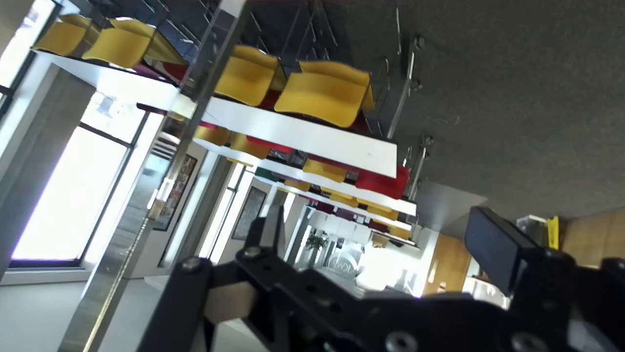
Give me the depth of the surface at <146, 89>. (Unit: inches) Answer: 103.1
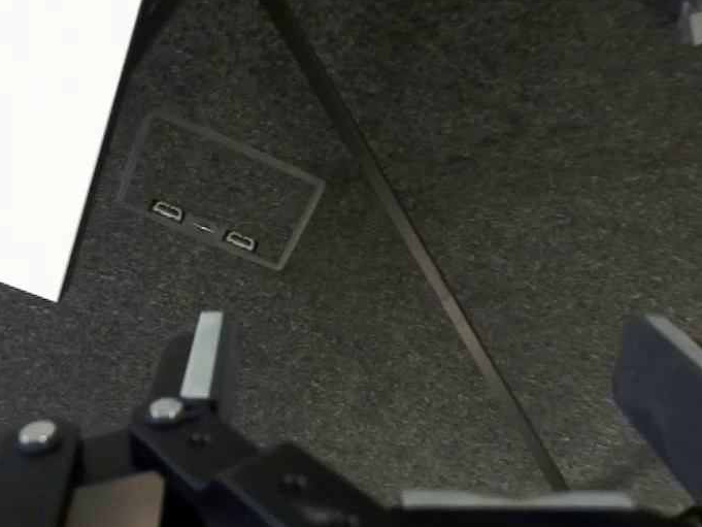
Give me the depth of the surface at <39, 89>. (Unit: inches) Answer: 16.7
